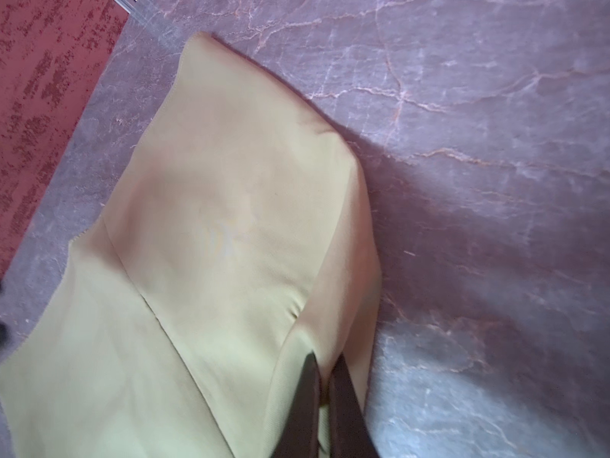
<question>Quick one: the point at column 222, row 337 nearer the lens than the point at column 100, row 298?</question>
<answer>Yes</answer>
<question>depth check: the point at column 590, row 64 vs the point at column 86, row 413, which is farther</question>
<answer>The point at column 86, row 413</answer>
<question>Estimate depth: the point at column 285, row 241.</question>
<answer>Roughly 17.3 cm</answer>
